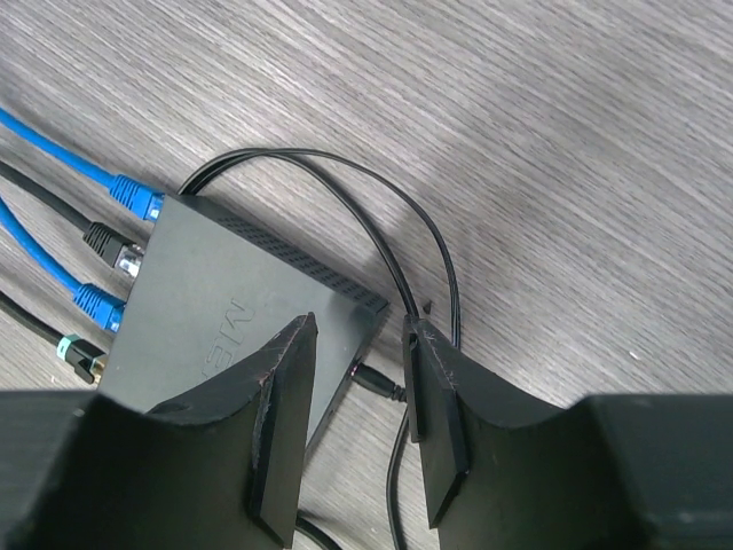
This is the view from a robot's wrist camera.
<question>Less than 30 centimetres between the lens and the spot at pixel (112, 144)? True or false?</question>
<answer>true</answer>
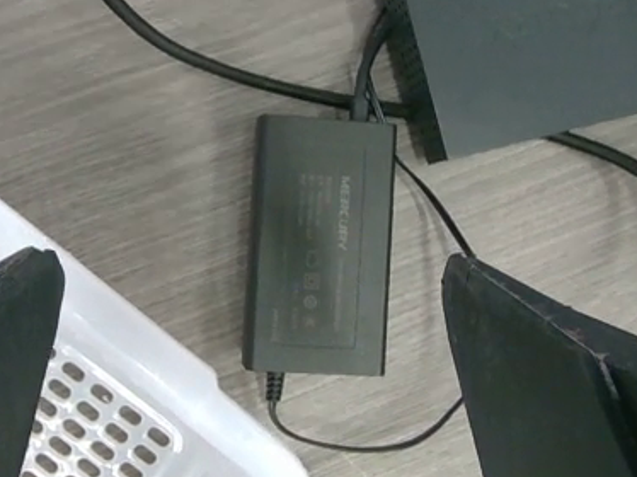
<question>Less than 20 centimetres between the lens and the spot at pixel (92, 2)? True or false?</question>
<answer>false</answer>
